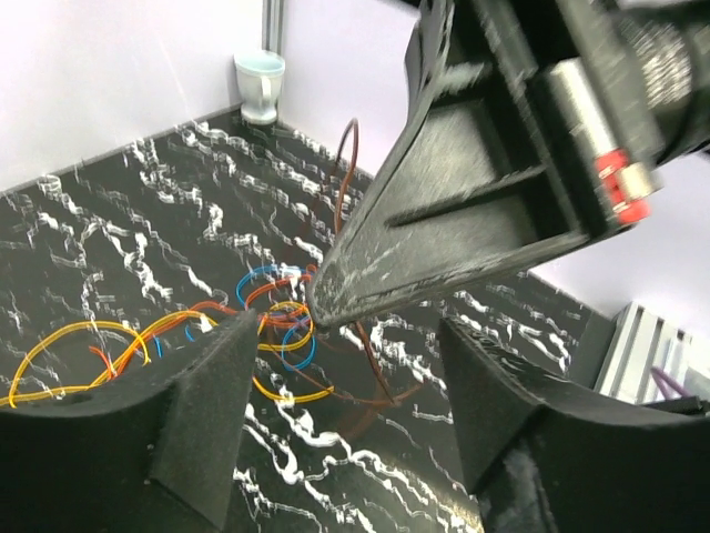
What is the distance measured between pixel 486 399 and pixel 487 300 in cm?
51.2

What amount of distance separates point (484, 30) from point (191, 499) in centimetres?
14.7

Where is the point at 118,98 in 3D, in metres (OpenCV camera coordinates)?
(-0.343, -0.248, 0.617)

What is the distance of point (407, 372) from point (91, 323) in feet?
1.145

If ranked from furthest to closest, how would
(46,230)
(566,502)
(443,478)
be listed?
(46,230), (443,478), (566,502)

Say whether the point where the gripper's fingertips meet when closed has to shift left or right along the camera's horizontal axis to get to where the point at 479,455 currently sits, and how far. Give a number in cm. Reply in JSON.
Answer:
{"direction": "right", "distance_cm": 3.2}

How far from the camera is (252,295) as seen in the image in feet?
1.720

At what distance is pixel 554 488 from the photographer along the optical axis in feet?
0.222

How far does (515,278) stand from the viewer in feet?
2.078

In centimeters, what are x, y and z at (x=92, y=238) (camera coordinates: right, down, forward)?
(-33.1, -4.1, 53.8)

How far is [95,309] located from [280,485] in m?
0.278

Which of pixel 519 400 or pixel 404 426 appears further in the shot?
pixel 404 426

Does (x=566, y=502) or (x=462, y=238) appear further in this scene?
(x=462, y=238)

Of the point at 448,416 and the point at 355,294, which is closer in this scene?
the point at 355,294

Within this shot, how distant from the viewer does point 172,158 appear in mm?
671

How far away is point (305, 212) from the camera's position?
0.642 metres

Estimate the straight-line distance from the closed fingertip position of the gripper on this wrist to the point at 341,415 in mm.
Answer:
323

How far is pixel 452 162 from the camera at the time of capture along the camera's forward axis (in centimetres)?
13.2

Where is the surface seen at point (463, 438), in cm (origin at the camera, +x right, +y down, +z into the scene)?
(3.0, 4.7, 12.2)

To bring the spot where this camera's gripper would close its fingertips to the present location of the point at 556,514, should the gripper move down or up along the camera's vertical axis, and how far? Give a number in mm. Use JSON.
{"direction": "down", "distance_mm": 21}

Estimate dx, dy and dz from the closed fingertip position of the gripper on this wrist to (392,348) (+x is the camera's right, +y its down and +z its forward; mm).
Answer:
(44, 72, 361)

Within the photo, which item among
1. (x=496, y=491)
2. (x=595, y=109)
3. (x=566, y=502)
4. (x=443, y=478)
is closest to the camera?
(x=566, y=502)

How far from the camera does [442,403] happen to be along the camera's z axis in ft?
1.557

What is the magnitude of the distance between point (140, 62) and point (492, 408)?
701mm

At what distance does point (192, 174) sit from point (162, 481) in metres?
0.640

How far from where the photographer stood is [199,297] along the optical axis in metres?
0.509

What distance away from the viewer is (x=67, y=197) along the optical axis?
1.887ft
